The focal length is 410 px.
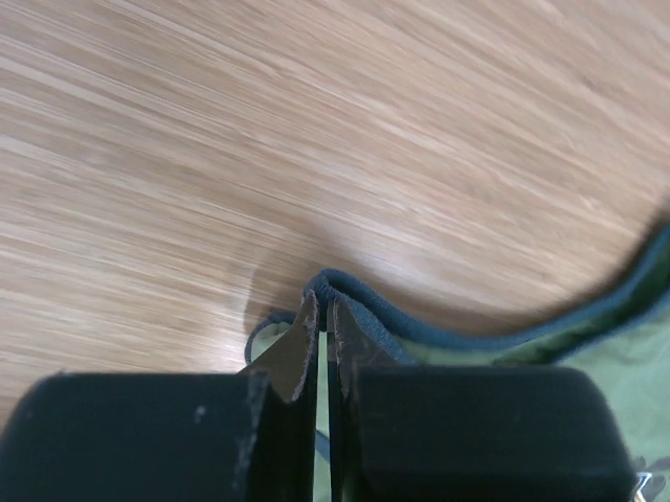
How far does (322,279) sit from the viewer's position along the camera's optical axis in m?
0.19

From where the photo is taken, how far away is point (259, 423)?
0.110 feet

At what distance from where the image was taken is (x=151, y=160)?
0.544 ft

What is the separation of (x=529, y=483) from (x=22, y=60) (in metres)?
0.19

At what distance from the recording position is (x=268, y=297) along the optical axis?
19.4 centimetres

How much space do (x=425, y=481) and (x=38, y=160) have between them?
0.18 meters

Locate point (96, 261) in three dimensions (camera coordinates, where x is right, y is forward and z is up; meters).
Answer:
(-0.101, 0.173, -0.004)

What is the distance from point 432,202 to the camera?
0.20 m

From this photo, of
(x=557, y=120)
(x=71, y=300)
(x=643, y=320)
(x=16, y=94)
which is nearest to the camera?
(x=16, y=94)

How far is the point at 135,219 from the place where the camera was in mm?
171

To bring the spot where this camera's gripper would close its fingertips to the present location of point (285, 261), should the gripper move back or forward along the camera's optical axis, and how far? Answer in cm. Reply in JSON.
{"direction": "forward", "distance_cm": 4.1}

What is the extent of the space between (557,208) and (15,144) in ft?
0.81

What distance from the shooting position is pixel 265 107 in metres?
0.17

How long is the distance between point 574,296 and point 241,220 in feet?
0.62

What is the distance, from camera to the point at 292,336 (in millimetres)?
101

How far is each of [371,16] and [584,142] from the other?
125mm

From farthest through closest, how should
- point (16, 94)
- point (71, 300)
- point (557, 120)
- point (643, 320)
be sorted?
point (643, 320), point (557, 120), point (71, 300), point (16, 94)

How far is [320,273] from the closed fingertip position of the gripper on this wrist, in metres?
0.04

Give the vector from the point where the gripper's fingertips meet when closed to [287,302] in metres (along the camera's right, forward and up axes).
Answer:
(-0.020, 0.048, -0.005)

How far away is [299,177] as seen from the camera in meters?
0.18

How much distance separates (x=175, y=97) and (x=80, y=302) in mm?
97

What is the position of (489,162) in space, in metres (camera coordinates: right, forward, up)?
(0.074, 0.198, 0.044)

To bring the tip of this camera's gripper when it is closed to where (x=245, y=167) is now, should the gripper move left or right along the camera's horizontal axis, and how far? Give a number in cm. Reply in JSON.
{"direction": "left", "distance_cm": 3.5}

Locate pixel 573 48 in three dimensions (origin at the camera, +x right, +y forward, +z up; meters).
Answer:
(0.111, 0.190, 0.096)

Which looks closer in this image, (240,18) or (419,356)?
(240,18)

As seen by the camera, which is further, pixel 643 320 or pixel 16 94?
pixel 643 320
